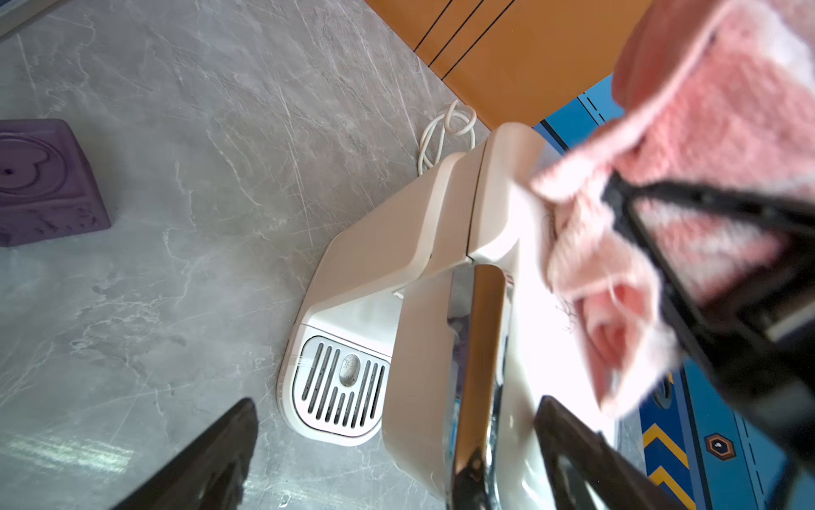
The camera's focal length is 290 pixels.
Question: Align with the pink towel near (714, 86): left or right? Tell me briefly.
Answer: Right!

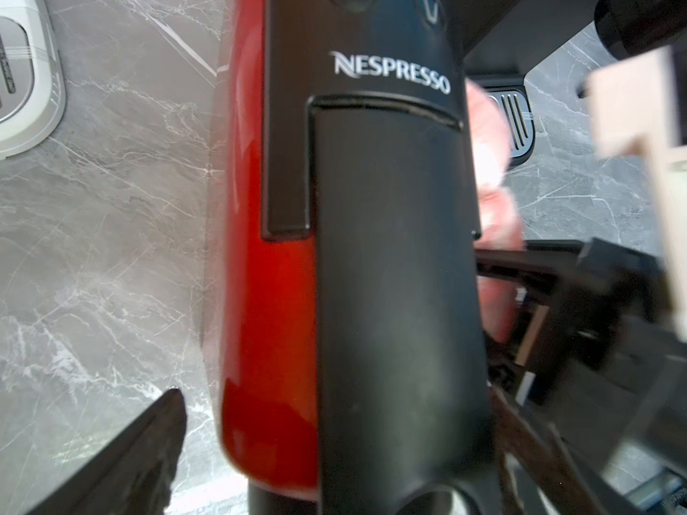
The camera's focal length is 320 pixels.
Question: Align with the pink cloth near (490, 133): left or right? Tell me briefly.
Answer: Right!

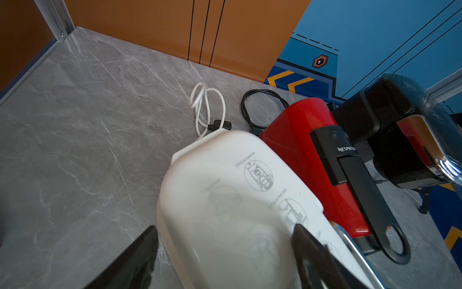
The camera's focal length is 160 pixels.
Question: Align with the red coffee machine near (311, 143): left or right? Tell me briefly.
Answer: Right!

